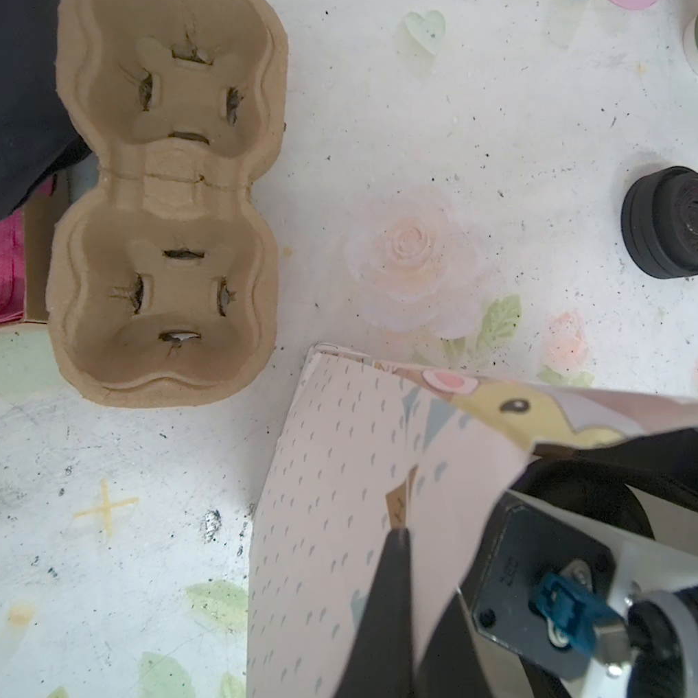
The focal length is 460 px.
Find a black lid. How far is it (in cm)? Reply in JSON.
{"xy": [679, 220], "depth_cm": 37.5}
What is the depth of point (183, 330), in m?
0.272
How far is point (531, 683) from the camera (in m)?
0.169
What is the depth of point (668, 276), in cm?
40.5
